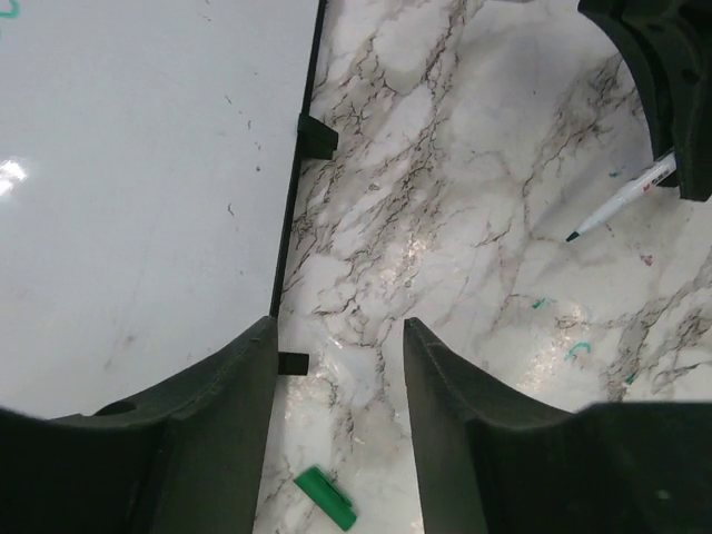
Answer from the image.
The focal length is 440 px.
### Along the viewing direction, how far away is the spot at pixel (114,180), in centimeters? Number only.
20.5

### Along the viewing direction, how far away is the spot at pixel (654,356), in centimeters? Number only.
26.7

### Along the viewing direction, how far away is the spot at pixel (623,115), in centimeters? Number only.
30.0

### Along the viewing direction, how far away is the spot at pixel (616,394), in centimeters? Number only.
26.3

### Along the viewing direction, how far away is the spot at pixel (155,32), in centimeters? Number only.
22.3

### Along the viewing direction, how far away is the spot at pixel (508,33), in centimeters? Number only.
31.7

